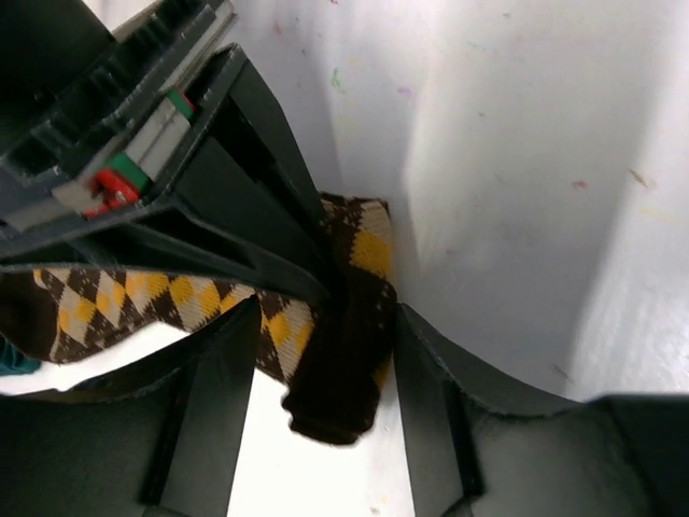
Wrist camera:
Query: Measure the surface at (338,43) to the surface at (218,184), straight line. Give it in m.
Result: 0.090 m.
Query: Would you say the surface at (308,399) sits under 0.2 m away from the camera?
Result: Yep.
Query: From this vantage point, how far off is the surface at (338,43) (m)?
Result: 0.159 m.
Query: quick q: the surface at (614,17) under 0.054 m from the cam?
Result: Nope.
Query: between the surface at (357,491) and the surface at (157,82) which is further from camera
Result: The surface at (357,491).
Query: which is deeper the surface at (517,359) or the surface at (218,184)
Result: The surface at (517,359).
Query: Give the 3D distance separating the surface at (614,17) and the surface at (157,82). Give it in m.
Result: 0.118 m.
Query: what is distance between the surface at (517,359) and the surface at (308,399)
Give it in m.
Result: 0.069 m.
